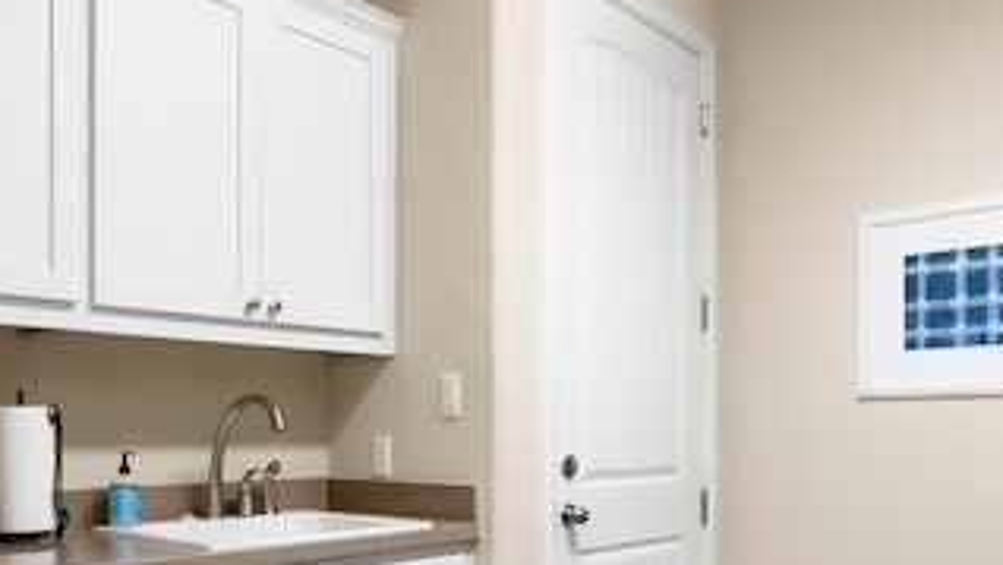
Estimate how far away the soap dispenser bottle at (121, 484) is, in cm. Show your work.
Edges: (123, 451), (123, 526)
Actual size ~ 18.6 cm
Size in the image = 526 - 451 = 75 px
Focal length ~ 930 px
Depth = focal length * actual size / size in the image = 930 * 18.6 / 75 = 230.6 cm
